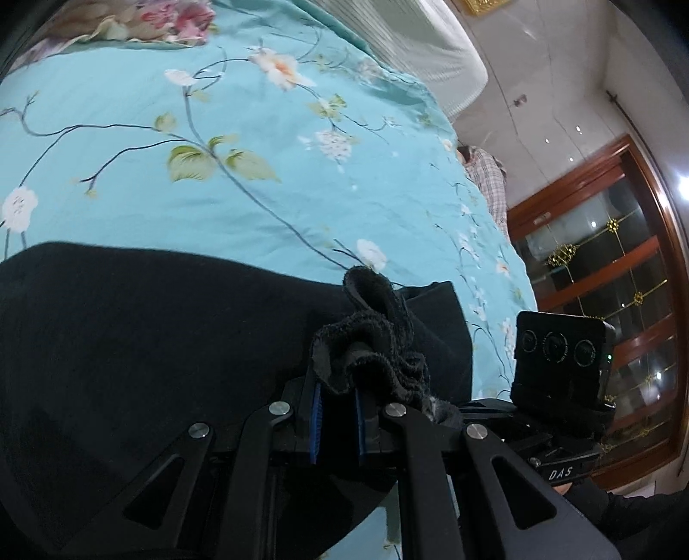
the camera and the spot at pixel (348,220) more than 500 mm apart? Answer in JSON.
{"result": false}
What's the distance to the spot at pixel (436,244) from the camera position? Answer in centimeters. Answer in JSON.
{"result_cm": 30.3}
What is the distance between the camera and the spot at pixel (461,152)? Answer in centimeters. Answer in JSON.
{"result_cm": 132.5}
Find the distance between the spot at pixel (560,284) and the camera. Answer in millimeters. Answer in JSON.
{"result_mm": 1789}
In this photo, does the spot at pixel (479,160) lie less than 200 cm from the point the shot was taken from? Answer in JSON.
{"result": true}
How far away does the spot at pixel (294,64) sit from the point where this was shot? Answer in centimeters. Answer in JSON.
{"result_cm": 28.1}
